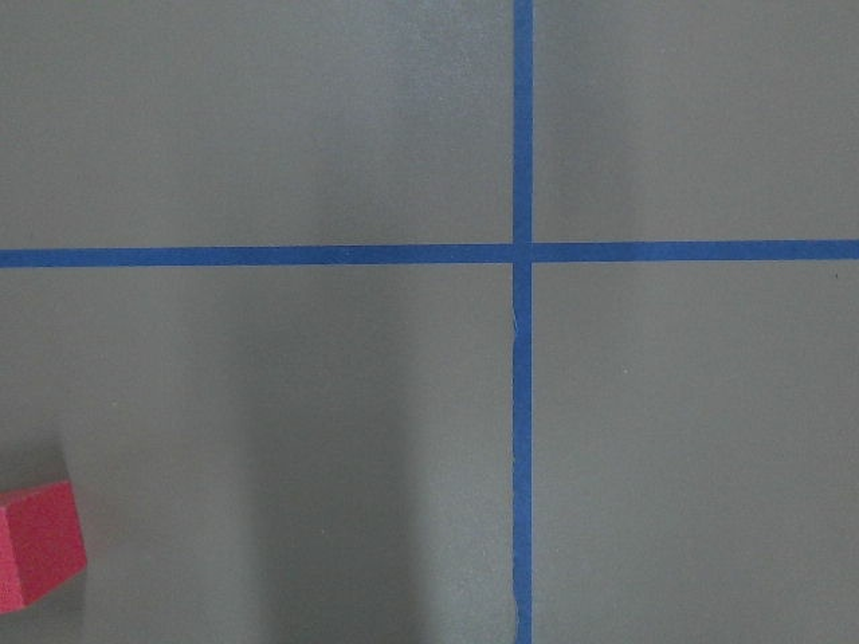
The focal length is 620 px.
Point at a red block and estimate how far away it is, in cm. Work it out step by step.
Location: (43, 553)
Opposite edges: (42, 486), (42, 596)
Span in pixels = 596 - 486 = 110 px
True span ≈ 5.4 cm
Distance = focal length * true span / span in pixels = 620 * 5.4 / 110 = 30.4 cm
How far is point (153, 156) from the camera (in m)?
0.34
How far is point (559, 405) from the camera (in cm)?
33.0
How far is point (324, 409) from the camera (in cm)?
33.7
